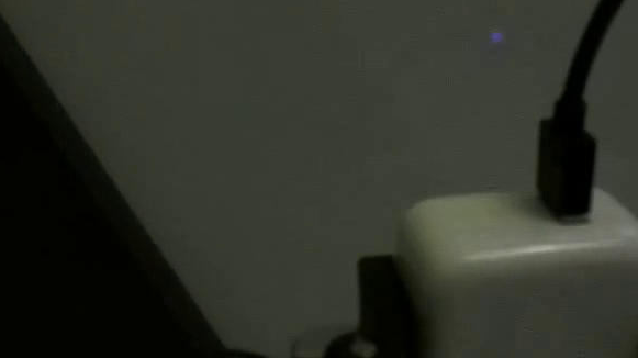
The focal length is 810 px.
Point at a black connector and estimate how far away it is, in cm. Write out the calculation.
Pixel: (567, 144)
Endpoints: (566, 102), (566, 216)
Apparent size = 216 - 102 = 114 px
Physical size ≈ 2.1 cm
Distance from the camera = focal length * physical size / apparent size = 810 * 2.1 / 114 = 14.9 cm
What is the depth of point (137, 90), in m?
0.23
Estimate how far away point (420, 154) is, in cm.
20.9
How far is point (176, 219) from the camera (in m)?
0.23
